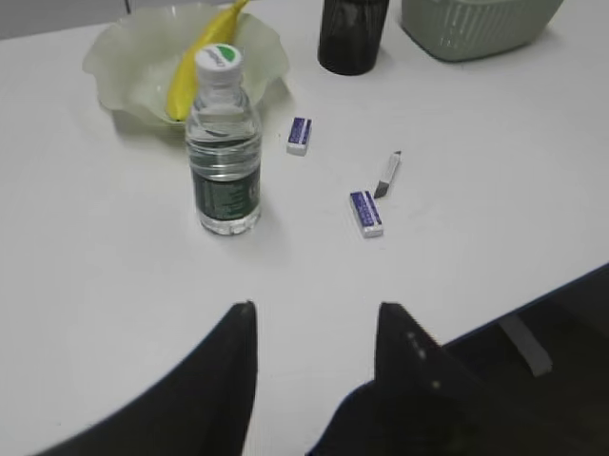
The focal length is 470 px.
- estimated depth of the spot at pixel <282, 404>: 339 millimetres.
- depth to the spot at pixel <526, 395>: 1090 millimetres.
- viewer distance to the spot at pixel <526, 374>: 1120 millimetres.
